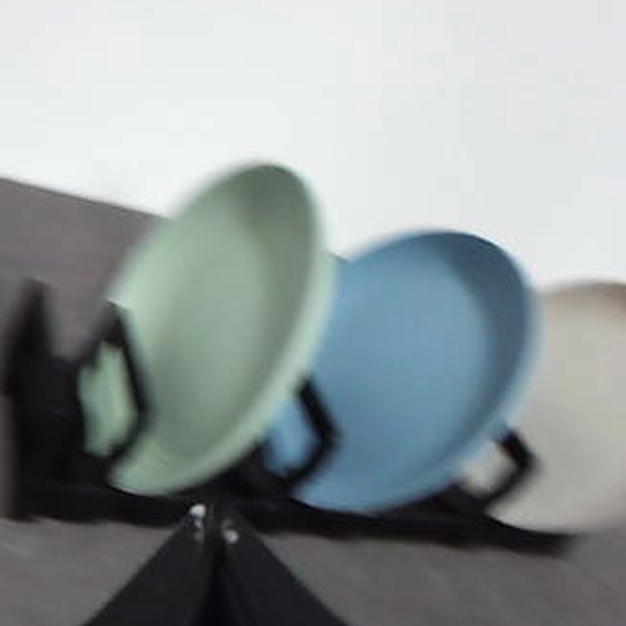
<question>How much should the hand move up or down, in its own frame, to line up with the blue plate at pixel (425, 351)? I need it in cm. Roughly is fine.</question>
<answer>down by 11 centimetres</answer>
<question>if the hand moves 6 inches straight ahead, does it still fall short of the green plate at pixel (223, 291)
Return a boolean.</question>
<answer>true</answer>
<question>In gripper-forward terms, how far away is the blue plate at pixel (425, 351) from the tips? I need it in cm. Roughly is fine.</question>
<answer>about 40 centimetres</answer>
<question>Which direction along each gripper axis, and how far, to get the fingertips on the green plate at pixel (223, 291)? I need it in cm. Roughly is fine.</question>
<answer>right by 1 centimetre, down by 7 centimetres, forward by 38 centimetres</answer>
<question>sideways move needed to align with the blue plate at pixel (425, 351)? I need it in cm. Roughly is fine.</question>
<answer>right by 13 centimetres</answer>
